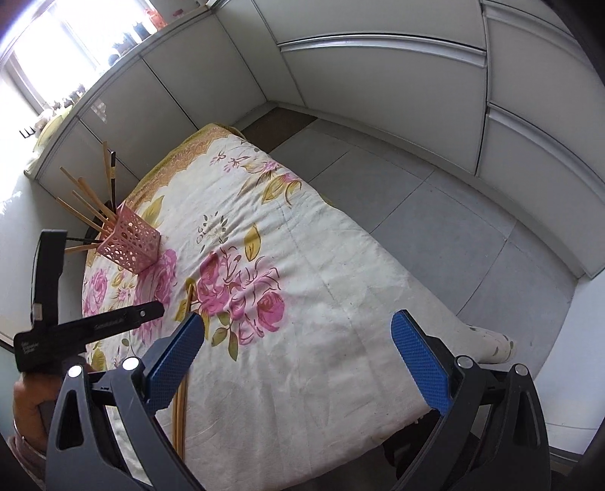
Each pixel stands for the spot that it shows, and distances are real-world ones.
[INFO] spatial distance pixel column 455, row 108 to pixel column 464, row 99: 4.1 centimeters
[INFO] pixel column 323, row 437 range from camera: 14.1 centimeters
[INFO] distance between pixel column 479, row 173 and pixel column 176, row 291: 66.2 centimeters
